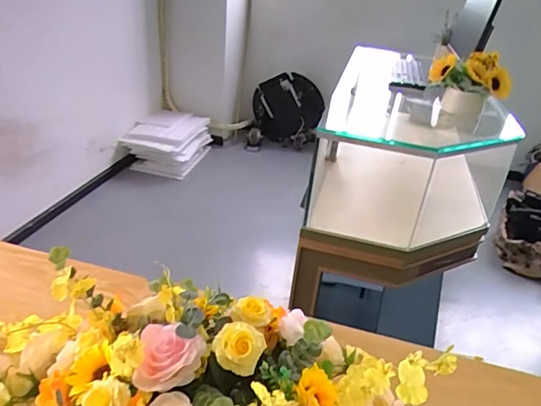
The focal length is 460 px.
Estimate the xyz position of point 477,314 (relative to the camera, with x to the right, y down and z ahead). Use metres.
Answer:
(0.941, 0.507, 2.101)

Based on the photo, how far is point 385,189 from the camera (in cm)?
163.8

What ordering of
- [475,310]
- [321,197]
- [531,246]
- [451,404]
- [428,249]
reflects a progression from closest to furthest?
[451,404], [428,249], [321,197], [475,310], [531,246]

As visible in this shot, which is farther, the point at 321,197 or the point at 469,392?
the point at 321,197

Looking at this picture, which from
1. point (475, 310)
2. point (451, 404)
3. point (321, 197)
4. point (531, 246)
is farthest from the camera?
point (531, 246)

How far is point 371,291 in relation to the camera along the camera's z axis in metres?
2.639

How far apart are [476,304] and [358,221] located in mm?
941

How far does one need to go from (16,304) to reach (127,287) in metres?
0.214

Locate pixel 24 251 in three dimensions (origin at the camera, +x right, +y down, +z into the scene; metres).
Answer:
(-0.554, 0.110, 1.038)

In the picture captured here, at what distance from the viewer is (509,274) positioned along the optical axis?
2.554 m

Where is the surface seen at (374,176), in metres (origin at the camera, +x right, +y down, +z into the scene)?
(0.362, -0.091, 1.609)

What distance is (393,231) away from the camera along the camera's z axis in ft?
5.717

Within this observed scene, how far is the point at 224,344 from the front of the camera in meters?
0.577

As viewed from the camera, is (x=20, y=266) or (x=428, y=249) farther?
(x=428, y=249)

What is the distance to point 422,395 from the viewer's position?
0.510 metres

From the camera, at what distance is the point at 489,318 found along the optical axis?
211.4cm

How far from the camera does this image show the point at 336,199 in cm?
159.9

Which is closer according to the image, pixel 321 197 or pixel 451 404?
pixel 451 404

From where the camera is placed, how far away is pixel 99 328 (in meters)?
0.640

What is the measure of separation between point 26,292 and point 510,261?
7.773 ft

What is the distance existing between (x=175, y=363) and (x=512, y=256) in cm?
238.1

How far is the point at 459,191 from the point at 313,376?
1.162 meters

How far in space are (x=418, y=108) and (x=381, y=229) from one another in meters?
0.827
